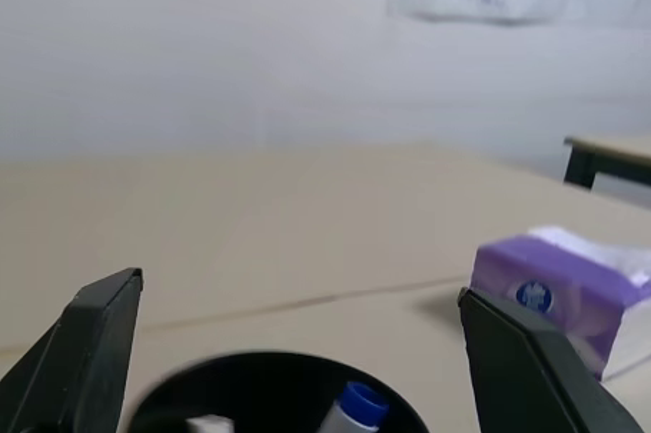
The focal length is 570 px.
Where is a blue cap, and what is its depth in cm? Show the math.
Location: (361, 403)
Edge pixels: (343, 391), (383, 417)
Span in pixels = √((383 - 343)² + (417 - 391)²) = 48 px
Physical span ≈ 1.3 cm
Depth = focal length · physical span / span in pixels = 570 · 1.3 / 48 = 15.4 cm
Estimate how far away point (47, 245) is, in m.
0.553
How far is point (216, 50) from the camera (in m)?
1.090
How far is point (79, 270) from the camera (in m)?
0.501
